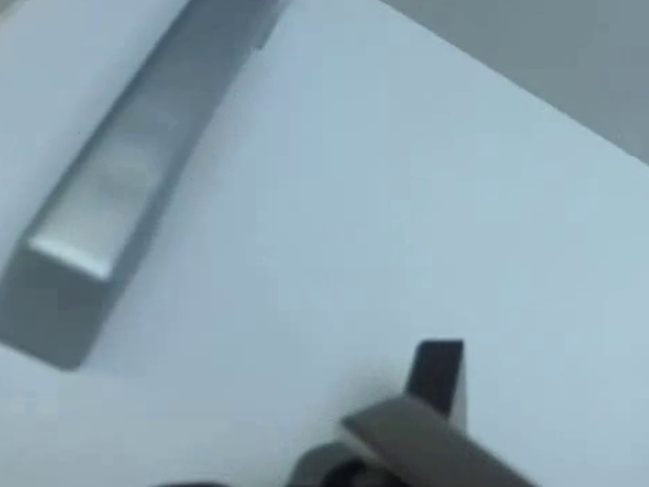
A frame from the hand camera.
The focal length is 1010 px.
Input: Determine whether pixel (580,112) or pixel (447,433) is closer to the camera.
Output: Pixel (447,433).
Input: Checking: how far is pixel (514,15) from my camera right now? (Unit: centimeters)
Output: About 44.1 cm.
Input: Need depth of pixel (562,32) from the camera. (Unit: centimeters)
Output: About 44.0 cm.
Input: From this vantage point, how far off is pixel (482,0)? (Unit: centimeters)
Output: About 44.0 cm.
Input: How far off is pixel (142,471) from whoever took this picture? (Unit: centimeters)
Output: About 13.7 cm.
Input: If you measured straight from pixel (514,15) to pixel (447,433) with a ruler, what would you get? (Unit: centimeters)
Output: About 35.4 cm.
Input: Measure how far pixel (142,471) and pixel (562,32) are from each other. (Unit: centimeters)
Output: About 35.2 cm.
